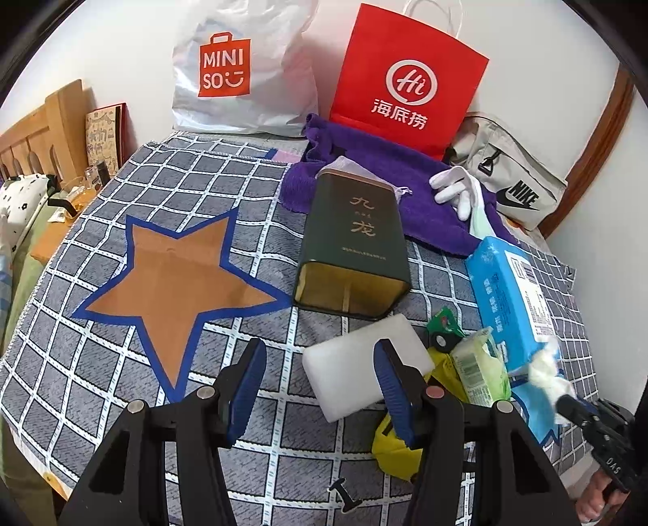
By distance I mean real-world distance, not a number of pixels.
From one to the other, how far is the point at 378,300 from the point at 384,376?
9.0 cm

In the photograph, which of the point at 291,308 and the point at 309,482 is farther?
the point at 291,308

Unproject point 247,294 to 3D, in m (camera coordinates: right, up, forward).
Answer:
(-0.059, -0.010, 0.195)

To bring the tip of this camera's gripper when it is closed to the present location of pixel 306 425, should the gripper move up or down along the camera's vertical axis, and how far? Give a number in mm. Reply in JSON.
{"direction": "down", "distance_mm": 63}

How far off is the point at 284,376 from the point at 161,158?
32.3cm

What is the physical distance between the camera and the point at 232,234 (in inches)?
8.88

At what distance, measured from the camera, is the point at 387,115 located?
13.45 inches

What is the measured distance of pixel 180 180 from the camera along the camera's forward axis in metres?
0.26

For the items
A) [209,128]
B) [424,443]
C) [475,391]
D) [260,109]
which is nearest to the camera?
[424,443]

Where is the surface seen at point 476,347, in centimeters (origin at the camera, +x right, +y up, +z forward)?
(11.7, -4.9, 15.4)

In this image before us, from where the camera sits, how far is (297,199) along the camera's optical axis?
252 millimetres

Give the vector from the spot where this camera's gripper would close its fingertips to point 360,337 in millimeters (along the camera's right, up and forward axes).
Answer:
(27, -2, 29)

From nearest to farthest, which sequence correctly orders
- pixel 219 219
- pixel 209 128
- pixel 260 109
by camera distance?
pixel 219 219, pixel 260 109, pixel 209 128

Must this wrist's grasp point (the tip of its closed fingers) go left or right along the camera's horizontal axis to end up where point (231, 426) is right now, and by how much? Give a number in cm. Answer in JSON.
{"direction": "left", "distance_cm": 2.8}

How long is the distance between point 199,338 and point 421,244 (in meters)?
0.26

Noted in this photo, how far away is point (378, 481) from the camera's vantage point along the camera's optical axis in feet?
0.44

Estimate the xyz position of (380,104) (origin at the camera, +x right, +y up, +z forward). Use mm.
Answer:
(100, 292, 328)

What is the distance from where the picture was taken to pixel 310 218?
18.2 centimetres

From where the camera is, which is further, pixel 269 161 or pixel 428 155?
pixel 428 155

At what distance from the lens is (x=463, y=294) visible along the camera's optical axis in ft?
0.84

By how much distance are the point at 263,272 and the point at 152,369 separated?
12.1 cm

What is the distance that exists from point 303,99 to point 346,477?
45.8 cm

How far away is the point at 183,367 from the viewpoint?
149 millimetres

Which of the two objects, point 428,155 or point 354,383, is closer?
point 354,383

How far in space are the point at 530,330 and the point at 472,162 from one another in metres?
0.36

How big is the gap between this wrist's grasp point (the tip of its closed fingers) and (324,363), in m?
0.02

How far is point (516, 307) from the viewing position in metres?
0.19
